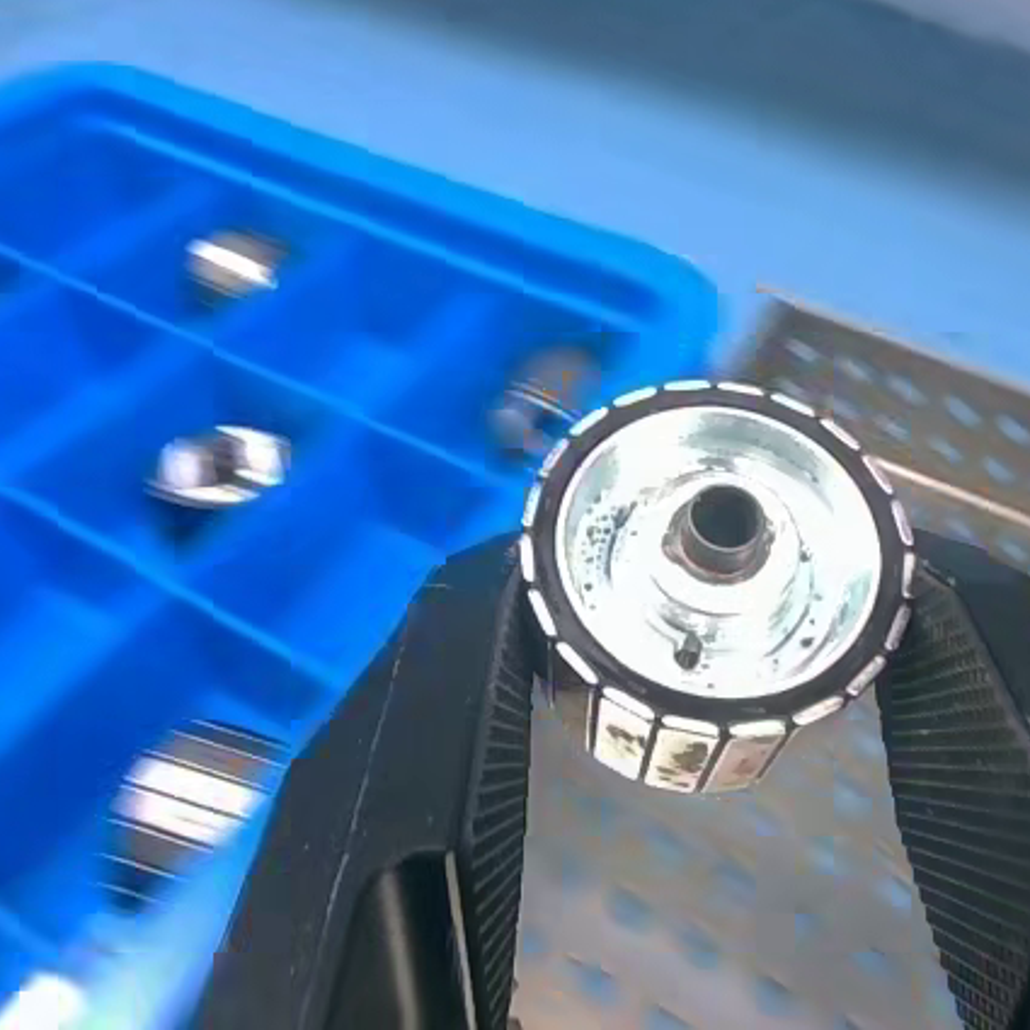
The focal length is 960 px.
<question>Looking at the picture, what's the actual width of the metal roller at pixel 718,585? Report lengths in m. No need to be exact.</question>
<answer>0.03 m</answer>
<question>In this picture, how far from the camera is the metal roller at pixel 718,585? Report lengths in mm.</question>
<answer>87 mm</answer>
